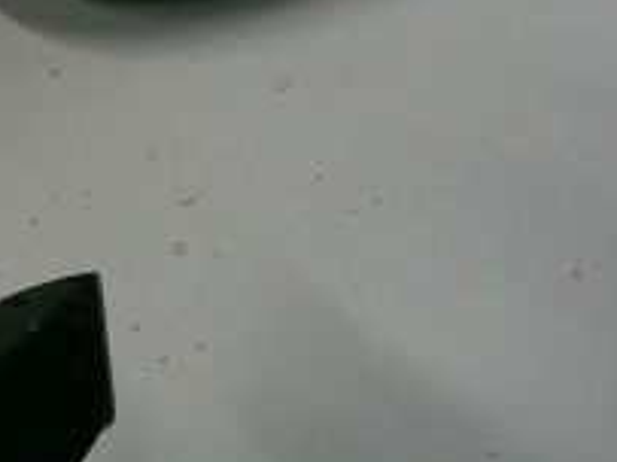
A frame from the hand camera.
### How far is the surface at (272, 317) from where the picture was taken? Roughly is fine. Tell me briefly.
Depth: 13cm.

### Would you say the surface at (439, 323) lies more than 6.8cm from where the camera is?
Yes.

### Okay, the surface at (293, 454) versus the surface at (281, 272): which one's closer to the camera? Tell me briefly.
Closer: the surface at (293, 454)

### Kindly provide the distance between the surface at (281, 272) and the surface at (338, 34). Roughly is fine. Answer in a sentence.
It's about 7cm.

